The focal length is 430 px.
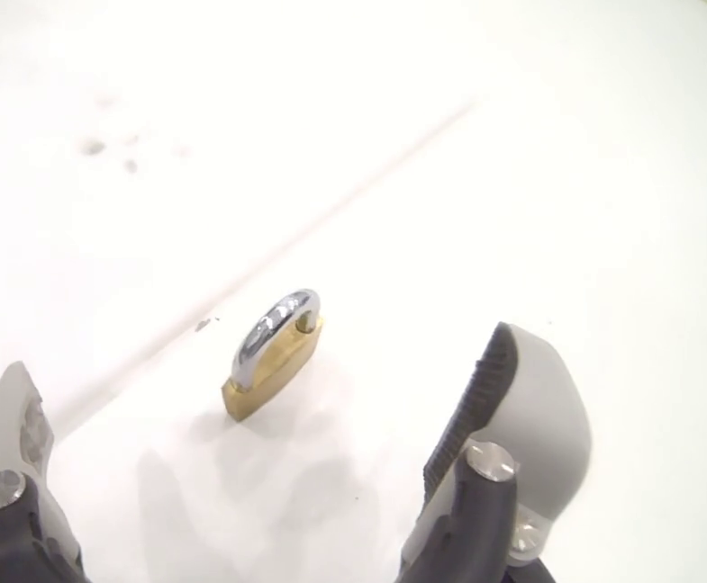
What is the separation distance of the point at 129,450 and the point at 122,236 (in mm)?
102

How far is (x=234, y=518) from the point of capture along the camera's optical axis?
0.149 metres

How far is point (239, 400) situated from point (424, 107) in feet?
0.662

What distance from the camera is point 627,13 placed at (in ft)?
1.142

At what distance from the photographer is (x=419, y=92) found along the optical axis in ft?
0.903

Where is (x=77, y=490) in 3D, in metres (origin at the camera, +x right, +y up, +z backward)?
(-0.104, -0.076, -0.141)

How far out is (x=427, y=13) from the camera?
0.313 meters

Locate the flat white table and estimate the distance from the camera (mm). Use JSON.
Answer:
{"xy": [501, 110], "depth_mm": 280}

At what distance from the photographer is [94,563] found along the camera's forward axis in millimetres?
130

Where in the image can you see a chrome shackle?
[275, 356]

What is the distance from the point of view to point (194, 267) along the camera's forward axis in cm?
19.5

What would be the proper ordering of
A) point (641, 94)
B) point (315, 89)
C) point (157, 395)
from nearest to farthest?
1. point (157, 395)
2. point (315, 89)
3. point (641, 94)

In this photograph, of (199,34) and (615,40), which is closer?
(199,34)

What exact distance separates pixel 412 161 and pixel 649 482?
18.2 cm

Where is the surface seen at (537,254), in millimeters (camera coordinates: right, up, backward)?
(88, 18, -233)

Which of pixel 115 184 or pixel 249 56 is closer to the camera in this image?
pixel 115 184

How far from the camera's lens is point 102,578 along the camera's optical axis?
0.422 feet

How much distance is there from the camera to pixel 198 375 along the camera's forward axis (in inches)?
6.78

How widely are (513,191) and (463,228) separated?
0.040 metres
